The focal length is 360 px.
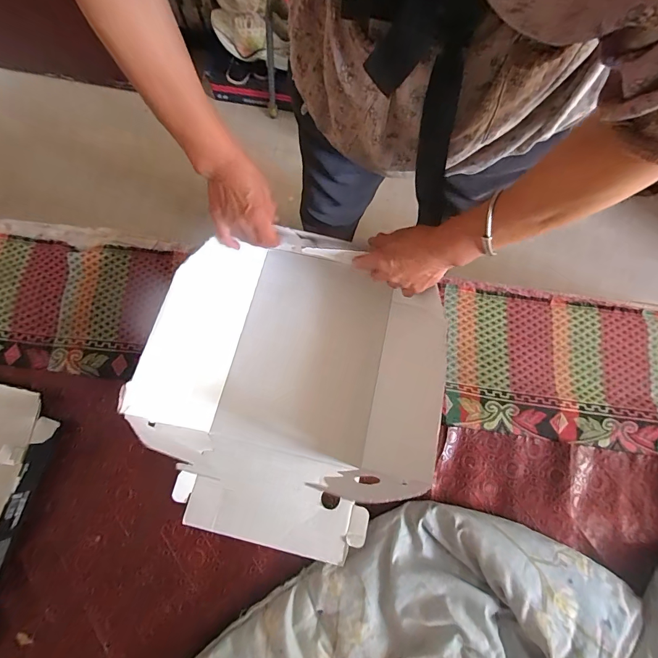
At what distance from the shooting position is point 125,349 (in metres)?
0.553

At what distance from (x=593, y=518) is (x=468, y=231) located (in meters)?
0.441

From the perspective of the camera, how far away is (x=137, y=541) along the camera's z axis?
490 millimetres

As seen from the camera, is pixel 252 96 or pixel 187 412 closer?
pixel 187 412

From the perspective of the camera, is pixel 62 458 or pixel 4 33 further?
pixel 4 33

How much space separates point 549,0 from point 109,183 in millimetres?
1397

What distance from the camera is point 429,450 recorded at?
41.6 cm

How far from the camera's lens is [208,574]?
1.583 ft

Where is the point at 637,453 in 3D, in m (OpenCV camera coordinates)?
(0.448, 0.181, 0.522)

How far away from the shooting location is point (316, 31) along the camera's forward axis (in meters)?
0.362

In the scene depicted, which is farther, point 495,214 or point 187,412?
point 187,412

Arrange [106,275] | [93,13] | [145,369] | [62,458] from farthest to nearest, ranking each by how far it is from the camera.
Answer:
[106,275]
[62,458]
[145,369]
[93,13]

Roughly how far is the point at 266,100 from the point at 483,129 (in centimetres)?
112.7

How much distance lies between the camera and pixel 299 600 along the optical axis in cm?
45.4

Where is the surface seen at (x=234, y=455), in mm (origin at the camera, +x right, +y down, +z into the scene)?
(-132, 177, 502)

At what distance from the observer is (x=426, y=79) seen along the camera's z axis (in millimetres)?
325

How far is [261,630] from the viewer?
446 millimetres

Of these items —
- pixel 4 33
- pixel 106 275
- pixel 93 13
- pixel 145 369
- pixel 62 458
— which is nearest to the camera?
pixel 93 13

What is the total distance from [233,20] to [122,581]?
138.7 cm

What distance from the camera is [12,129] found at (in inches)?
49.29

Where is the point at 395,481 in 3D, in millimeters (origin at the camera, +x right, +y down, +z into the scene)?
(78, 180, 423)

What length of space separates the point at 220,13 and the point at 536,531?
1459 mm

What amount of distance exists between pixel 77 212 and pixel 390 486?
1.324 m
